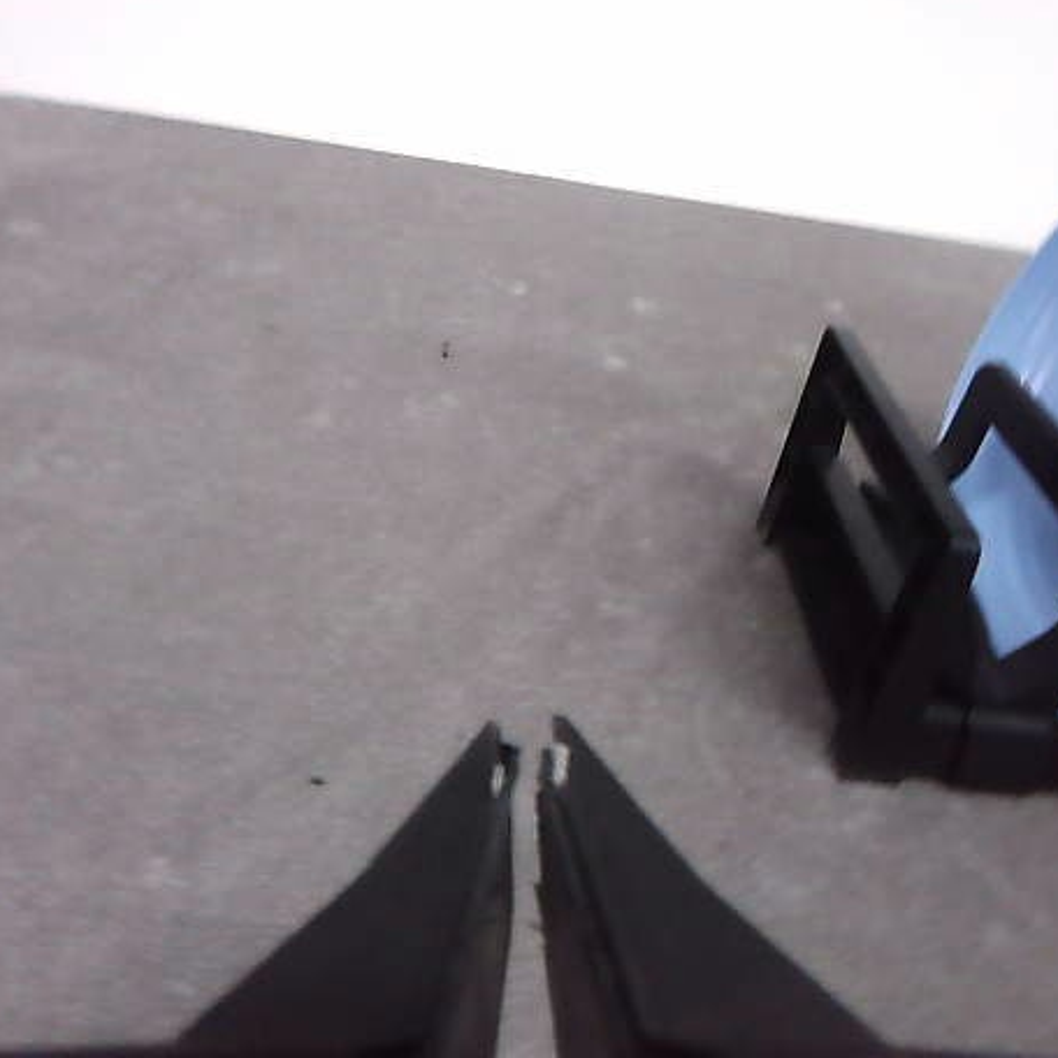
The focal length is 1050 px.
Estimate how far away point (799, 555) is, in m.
0.355
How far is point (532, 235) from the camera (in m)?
0.614
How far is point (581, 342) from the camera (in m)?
0.499
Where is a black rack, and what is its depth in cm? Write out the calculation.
Position in the image: (880, 553)
Opposite edges: (987, 787), (1023, 385)
Span in the image = √((1023 − 987)² + (787 − 385)²) = 404 px
Actual span ≈ 12.0 cm
Distance = focal length × actual span / span in the image = 1050 × 12.0 / 404 = 31.2 cm
